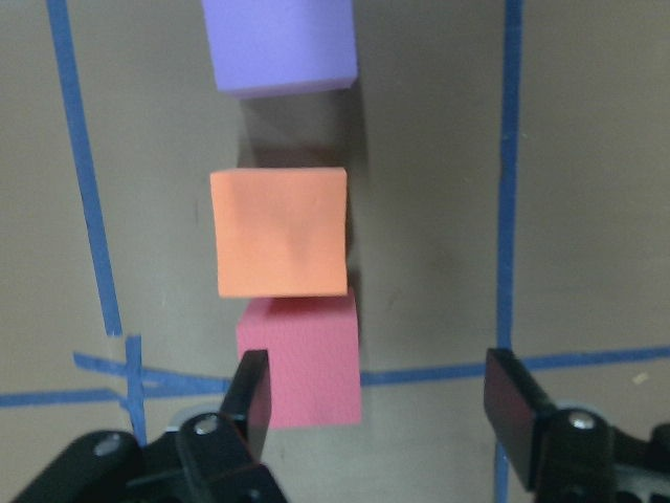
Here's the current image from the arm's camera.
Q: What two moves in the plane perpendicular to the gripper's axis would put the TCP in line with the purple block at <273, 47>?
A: 41 millimetres left; 110 millimetres up
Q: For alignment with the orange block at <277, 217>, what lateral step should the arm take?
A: 42 millimetres left
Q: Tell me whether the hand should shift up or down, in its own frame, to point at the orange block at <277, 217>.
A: up
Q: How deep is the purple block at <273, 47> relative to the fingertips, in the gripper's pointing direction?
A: 62 millimetres
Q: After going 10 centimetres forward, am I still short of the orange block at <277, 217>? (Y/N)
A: N
